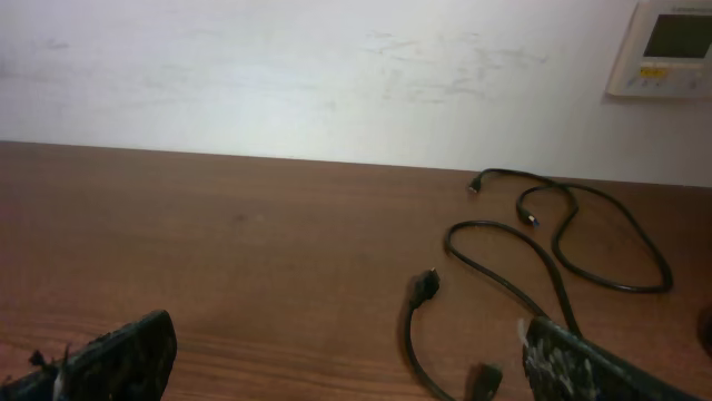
What distance is the control panel at (668, 45) from the camera at?
(1) 86.7 cm
(2) 49.2 cm
(3) 152.8 cm
2
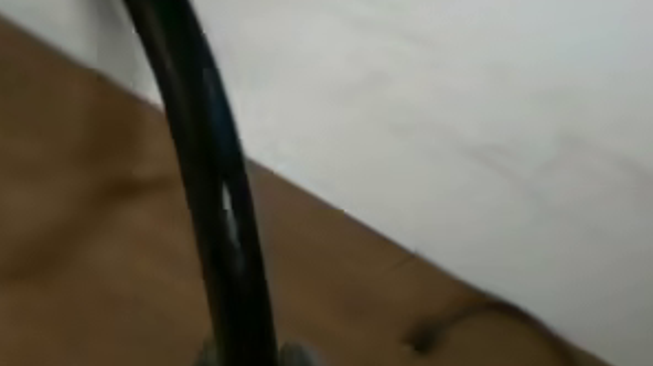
What distance is the white wall at (495, 3) from the camera at?
(1) 26.2 cm
(2) 40.5 cm
2
